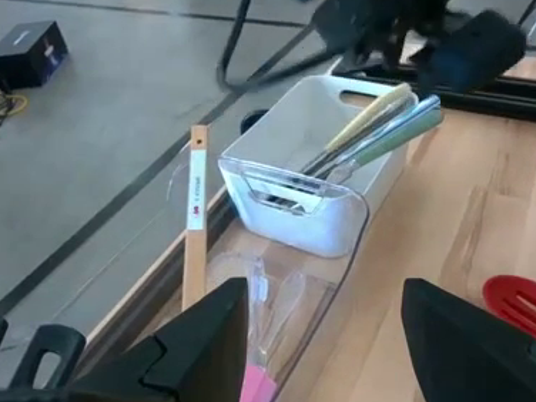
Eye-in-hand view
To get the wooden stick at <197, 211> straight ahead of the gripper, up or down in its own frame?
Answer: down
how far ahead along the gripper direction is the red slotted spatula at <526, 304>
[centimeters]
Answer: 22.4
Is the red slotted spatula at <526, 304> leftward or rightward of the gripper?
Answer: right
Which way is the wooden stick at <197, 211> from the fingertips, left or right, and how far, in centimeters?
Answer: left: 8.1
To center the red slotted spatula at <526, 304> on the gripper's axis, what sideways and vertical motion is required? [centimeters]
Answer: right: 18.1 / down: 13.5
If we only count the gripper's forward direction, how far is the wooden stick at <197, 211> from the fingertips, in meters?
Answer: 0.253
